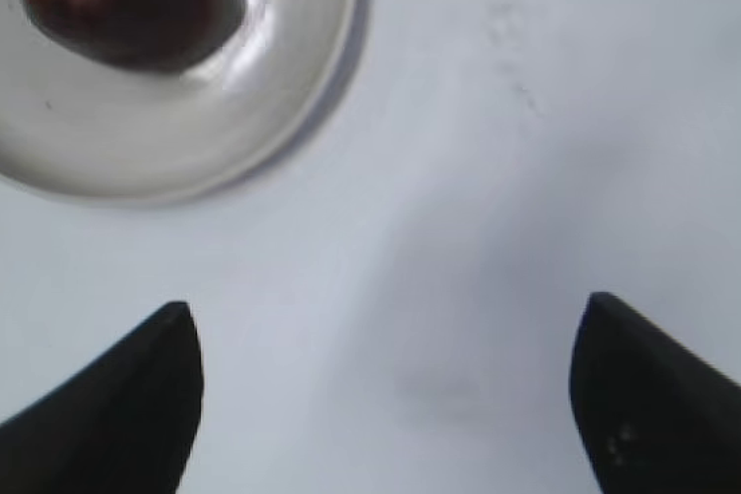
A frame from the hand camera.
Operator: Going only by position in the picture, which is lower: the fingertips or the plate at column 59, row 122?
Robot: The fingertips are lower in the picture.
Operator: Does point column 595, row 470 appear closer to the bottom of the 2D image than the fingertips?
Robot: Yes.
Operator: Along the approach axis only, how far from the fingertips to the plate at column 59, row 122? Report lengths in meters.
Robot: Roughly 0.193 m ahead of the tips.
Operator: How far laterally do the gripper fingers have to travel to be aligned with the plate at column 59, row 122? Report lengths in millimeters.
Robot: Looks like 145 mm left.
